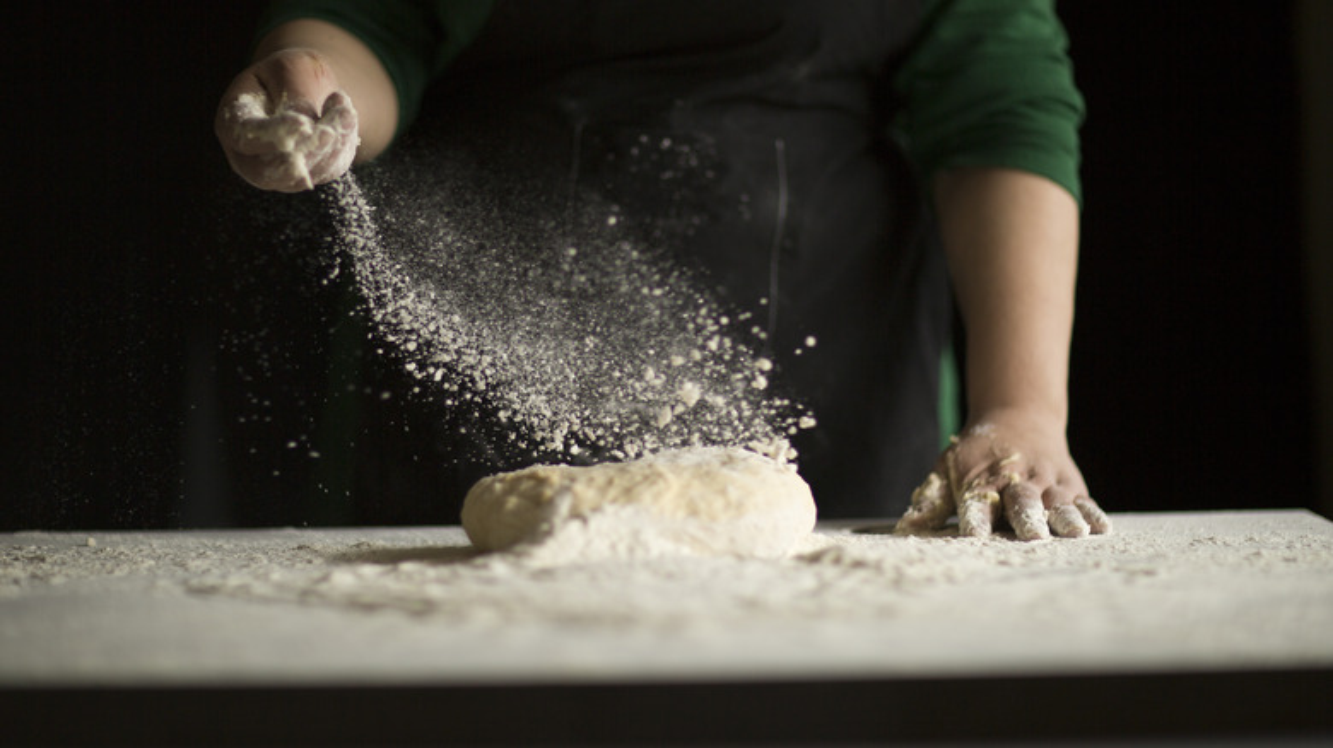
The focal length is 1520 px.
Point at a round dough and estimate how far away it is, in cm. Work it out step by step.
Location: (648, 506)
Endpoints: (463, 509), (812, 502)
Size in pixels = √((812 - 463)² + (509 - 502)²) = 349 px
True size ≈ 20.5 cm
Distance = focal length × true size / size in pixels = 1520 × 20.5 / 349 = 89.3 cm
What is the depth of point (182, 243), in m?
1.266
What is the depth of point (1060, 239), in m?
1.217
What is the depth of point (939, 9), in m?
1.303
